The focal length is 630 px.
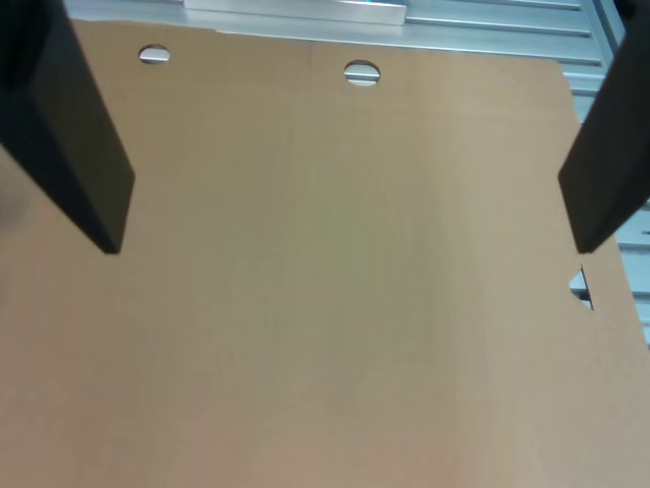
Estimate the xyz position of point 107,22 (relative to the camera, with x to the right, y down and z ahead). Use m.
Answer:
(-0.185, -0.185, 0.532)

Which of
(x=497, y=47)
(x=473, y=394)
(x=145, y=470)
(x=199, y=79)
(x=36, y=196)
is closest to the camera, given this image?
(x=145, y=470)

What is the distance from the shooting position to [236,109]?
19.32 inches

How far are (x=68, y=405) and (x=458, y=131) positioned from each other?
13.40 inches

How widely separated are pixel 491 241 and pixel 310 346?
0.503 feet

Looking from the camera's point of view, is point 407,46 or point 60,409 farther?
point 407,46

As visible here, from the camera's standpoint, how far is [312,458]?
34.6 centimetres

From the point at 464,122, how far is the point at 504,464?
26.9 centimetres

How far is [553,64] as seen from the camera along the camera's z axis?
560 mm

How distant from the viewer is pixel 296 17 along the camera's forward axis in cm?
55.9

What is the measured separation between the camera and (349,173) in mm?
466

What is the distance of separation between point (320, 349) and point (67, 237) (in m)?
0.180

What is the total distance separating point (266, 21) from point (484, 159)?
0.227 m

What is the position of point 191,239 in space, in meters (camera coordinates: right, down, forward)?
(-0.091, -0.002, 0.419)

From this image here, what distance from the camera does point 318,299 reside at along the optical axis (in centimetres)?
40.3

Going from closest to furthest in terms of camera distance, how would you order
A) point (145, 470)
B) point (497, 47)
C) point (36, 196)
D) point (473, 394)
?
1. point (145, 470)
2. point (473, 394)
3. point (36, 196)
4. point (497, 47)

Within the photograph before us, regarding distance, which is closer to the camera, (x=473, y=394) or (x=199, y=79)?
(x=473, y=394)

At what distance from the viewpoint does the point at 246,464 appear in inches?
13.43

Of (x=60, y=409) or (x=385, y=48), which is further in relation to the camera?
(x=385, y=48)

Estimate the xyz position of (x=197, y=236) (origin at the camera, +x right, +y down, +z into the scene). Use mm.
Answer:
(-87, -4, 421)

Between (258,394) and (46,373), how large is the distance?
0.120 m

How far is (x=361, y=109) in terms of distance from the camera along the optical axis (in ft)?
1.656

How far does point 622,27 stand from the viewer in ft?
1.929
